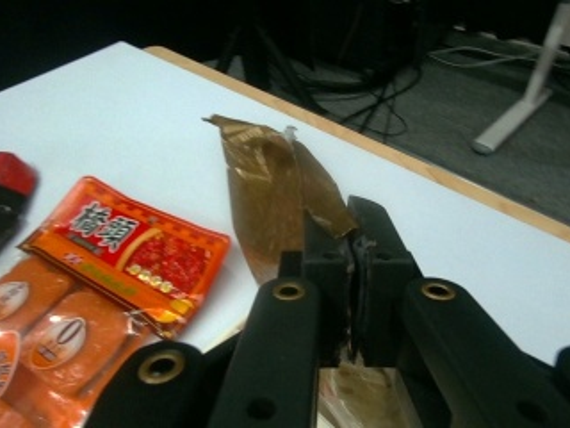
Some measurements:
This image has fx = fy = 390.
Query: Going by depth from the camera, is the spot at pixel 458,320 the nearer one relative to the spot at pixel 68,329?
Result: Yes.
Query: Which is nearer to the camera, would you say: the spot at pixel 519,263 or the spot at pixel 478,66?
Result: The spot at pixel 519,263.
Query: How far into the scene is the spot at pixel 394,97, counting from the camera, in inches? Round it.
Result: Roughly 63 inches.
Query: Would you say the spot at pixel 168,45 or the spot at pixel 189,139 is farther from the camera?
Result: The spot at pixel 168,45.
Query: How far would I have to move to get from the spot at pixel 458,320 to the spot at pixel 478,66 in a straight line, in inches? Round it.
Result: Roughly 77 inches.
